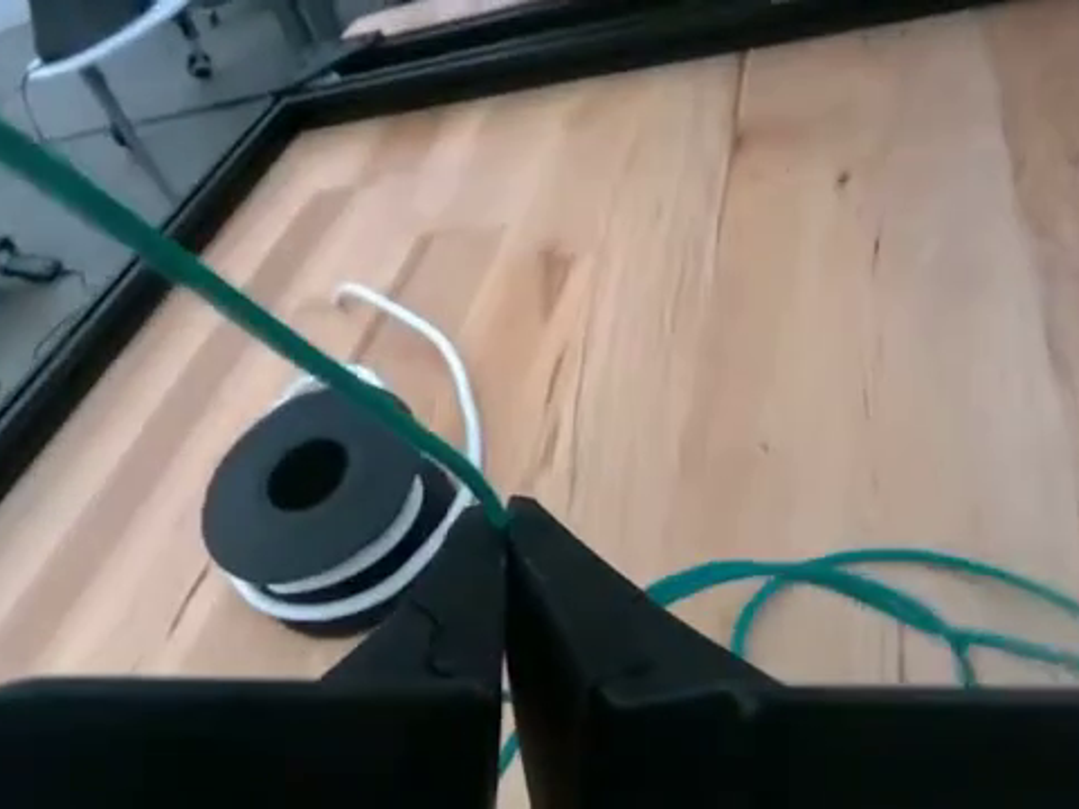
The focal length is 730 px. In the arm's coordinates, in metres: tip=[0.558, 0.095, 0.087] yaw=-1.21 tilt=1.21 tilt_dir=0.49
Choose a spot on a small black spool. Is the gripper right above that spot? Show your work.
Small black spool: at (318, 479)
Spot straight below the gripper: (603, 757)
Offset right in the picture ≈ -0.065 m
Offset up in the picture ≈ 0.077 m
Picture right, in the arm's axes = (cos(yaw), sin(yaw)) = (cos(-1.21), sin(-1.21)) = (0.353, -0.936)
Picture up, in the arm's axes = (-sin(yaw), cos(yaw)) = (0.936, 0.353)
Move = offset right · picture right + offset up · picture up = -0.065 · (0.353, -0.936) + 0.077 · (0.936, 0.353) = (0.049, 0.088) m
Goal = tip + move = (0.558, 0.095) + (0.049, 0.088) = (0.607, 0.183) m
Length of the move = √(0.049² + 0.088²) = 0.101 m
Lined up (within 0.02 m)? 0.101 ≥ 0.02, so no
